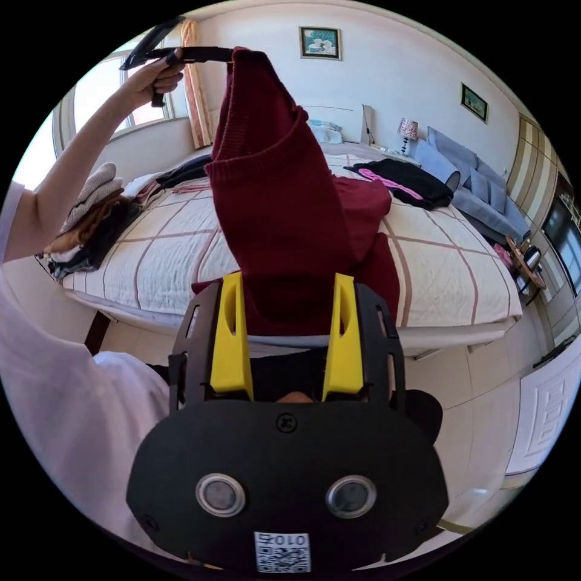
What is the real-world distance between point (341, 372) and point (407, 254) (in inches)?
11.90

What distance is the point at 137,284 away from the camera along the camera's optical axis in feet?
0.949

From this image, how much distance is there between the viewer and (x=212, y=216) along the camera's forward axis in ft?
1.161

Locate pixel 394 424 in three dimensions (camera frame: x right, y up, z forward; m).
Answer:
(0.036, -0.043, 0.041)

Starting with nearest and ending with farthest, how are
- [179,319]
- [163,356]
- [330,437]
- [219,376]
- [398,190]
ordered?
[330,437] < [219,376] < [179,319] < [398,190] < [163,356]

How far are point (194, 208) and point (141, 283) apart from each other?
249 mm

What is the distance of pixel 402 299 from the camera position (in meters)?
0.241

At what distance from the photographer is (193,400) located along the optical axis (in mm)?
52

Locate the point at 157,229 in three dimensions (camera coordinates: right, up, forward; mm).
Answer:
(-361, 182, 354)

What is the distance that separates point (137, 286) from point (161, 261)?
91 mm

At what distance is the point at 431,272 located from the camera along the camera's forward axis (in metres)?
0.243

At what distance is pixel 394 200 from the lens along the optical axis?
0.411 m

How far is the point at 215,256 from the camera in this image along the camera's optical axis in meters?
0.279

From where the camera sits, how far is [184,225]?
1.133 ft

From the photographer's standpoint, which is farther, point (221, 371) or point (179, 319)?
point (179, 319)

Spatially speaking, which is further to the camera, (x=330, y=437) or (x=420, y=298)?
(x=420, y=298)

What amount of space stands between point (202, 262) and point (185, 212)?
0.807 ft

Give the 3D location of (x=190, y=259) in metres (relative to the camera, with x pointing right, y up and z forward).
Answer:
(-0.188, 0.068, 0.284)

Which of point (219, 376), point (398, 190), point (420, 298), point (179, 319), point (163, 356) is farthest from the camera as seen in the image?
point (163, 356)

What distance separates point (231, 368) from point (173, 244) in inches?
14.30

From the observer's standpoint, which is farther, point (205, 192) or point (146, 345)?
point (146, 345)

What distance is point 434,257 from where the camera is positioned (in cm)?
25.9

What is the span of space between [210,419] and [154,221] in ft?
1.909
